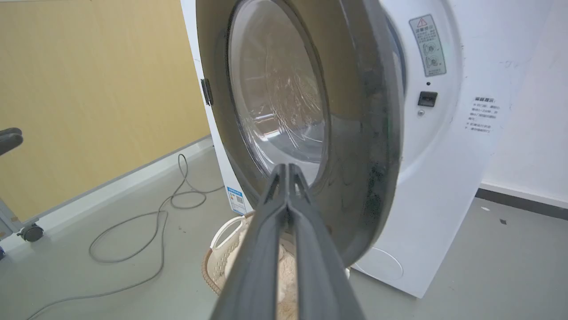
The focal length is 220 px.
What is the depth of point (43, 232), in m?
0.801
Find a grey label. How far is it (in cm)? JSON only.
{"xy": [423, 26], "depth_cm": 28.7}
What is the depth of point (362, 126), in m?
0.142
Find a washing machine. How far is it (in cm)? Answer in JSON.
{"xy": [360, 89], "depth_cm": 13.3}
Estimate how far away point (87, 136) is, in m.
0.840
